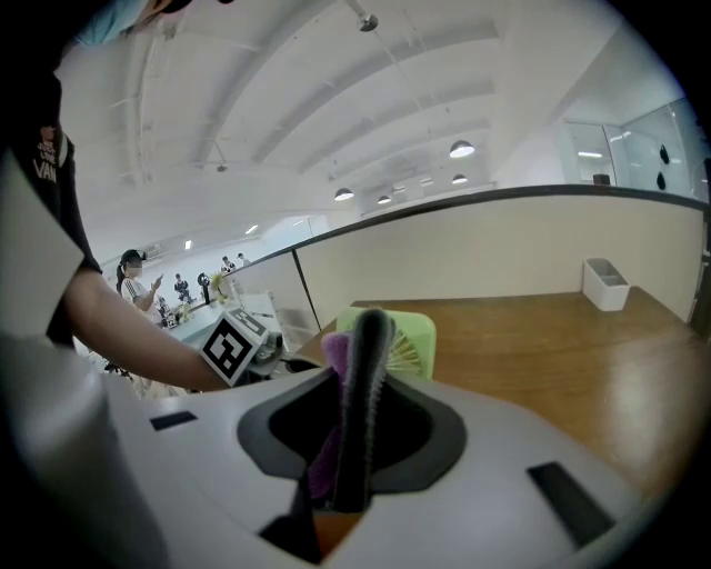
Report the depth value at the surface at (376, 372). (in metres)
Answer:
About 0.08 m
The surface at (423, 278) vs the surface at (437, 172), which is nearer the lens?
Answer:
The surface at (423, 278)
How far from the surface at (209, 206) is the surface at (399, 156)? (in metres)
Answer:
About 5.35 m
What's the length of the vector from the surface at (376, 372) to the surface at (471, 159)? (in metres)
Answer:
About 6.44 m
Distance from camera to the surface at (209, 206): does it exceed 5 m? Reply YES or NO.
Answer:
NO
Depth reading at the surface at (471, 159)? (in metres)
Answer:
About 3.83 m
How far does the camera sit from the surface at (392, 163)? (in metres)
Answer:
About 4.69 m
